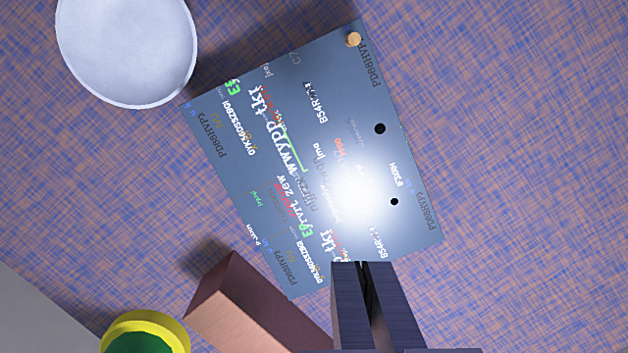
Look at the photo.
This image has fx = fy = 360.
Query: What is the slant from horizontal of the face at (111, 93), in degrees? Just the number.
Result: 53
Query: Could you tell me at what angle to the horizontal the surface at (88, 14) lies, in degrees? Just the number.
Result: 38
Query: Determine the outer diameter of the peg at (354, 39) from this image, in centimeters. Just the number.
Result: 0.8
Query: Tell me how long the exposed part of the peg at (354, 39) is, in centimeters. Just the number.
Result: 2.5
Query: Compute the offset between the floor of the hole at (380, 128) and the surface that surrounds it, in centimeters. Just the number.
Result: 1.4
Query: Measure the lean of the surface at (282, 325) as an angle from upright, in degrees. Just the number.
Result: 0
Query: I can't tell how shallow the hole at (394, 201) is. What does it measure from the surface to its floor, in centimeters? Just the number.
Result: 1.0
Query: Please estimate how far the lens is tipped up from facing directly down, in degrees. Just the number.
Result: 18
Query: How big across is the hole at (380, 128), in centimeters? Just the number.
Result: 0.9
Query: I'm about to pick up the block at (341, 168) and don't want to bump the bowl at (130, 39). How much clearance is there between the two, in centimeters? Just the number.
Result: 1.0
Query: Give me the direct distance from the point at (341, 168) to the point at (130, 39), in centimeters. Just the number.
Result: 20.2
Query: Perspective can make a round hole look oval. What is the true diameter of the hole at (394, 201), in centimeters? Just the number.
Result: 0.7
